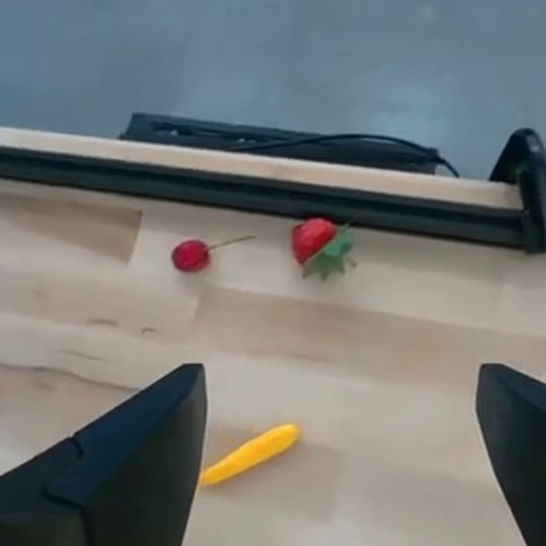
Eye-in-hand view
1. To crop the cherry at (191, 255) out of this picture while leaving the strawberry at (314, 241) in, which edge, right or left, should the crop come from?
left
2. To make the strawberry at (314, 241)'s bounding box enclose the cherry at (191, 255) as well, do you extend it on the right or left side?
left
